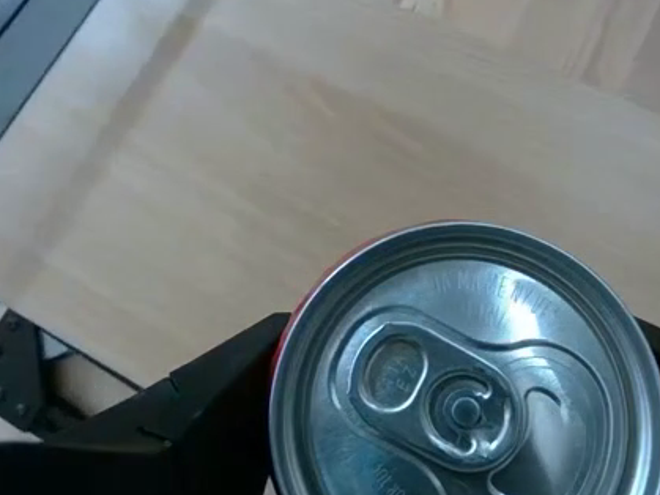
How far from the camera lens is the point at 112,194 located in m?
0.236

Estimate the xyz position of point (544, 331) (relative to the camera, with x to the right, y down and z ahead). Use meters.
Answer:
(0.033, 0.013, 0.076)

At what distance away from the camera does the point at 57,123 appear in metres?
0.249

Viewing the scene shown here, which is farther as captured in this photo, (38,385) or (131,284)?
(38,385)

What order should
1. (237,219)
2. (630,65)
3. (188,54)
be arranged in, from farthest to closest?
(630,65), (188,54), (237,219)

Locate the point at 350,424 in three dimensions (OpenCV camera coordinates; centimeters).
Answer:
(0.3, 2.7, 7.7)

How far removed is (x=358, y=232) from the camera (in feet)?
0.689

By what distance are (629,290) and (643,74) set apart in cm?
24.9

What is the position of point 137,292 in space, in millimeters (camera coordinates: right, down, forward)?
(-78, 19, 223)

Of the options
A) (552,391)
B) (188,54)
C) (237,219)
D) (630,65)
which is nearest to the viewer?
(552,391)

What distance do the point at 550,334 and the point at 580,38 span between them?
0.371 metres

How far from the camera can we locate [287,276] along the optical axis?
212 millimetres

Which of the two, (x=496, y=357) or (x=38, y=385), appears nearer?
(x=496, y=357)

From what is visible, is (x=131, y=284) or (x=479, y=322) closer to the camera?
(x=479, y=322)

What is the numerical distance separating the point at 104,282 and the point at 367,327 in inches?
6.93

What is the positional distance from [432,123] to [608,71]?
22.9 centimetres

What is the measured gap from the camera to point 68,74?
0.254 metres

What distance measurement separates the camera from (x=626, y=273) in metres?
0.186

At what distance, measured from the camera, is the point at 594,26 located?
36.5cm

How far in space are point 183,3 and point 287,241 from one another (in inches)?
5.11

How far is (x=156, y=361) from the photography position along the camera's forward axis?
215 mm

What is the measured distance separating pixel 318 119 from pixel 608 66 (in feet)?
0.857

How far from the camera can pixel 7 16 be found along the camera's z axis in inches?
9.30
